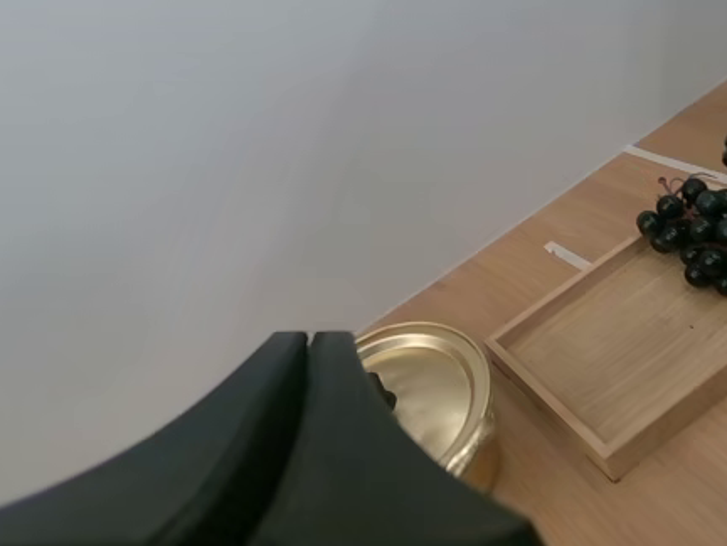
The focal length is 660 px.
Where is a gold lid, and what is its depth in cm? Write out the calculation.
Pixel: (435, 369)
Opposite edges: (400, 324), (494, 474)
Size in the image = √((494 − 400)² + (474 − 324)²) = 177 px
Actual size ≈ 13.5 cm
Depth = focal length × actual size / size in the image = 660 × 13.5 / 177 = 50.3 cm
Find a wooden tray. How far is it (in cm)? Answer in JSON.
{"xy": [626, 353], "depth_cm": 50.0}
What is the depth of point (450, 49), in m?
0.630
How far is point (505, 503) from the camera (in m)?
0.450
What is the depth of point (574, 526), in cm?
41.4
